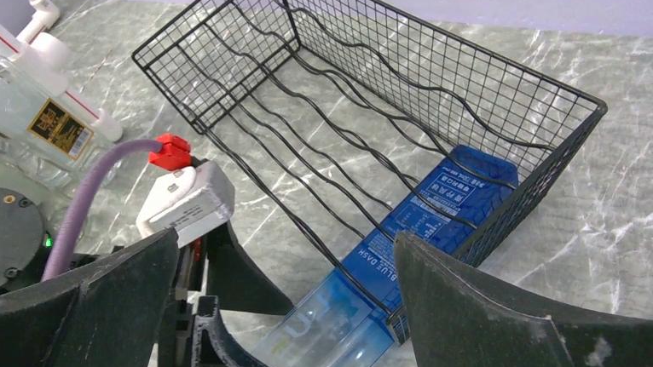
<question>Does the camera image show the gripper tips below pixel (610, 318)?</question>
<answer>No.</answer>
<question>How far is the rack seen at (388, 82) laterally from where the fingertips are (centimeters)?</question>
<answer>Right by 11.9cm.</answer>
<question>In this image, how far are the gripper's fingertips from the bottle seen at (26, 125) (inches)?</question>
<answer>Approximately 15.9in.</answer>
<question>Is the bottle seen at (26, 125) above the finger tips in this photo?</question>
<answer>Yes.</answer>
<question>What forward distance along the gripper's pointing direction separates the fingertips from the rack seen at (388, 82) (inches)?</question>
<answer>Approximately 12.9in.</answer>
